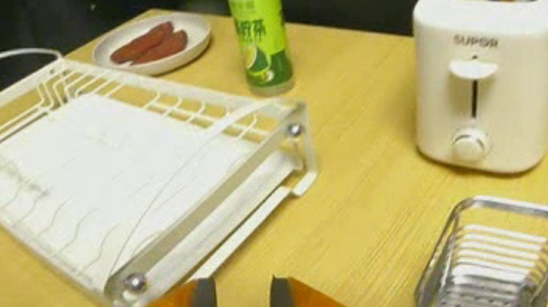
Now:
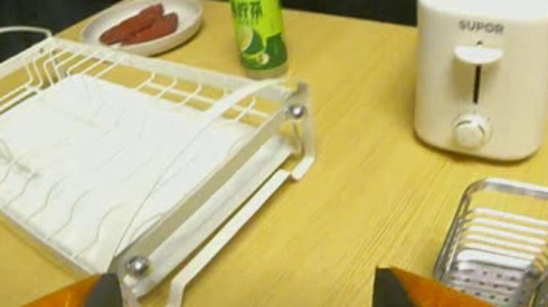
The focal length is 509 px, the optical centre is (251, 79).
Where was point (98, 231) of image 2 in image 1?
[101, 248]
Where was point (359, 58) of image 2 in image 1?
[363, 72]
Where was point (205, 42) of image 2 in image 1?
[214, 59]
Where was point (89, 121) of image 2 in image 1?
[98, 140]
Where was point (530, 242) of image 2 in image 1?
[523, 257]
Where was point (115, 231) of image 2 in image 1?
[117, 248]
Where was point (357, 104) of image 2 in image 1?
[361, 119]
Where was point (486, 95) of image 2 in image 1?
[484, 109]
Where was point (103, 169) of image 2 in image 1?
[111, 187]
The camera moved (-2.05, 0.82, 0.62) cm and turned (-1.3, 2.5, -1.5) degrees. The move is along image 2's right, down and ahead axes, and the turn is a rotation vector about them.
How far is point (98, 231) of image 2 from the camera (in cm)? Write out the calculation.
Same point in image 1: (101, 248)
Lens distortion: too large to triangulate
Depth ≈ 40.6 cm
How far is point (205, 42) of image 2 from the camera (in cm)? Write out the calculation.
Same point in image 1: (214, 59)
Lens distortion: too large to triangulate
Depth ≈ 75.6 cm
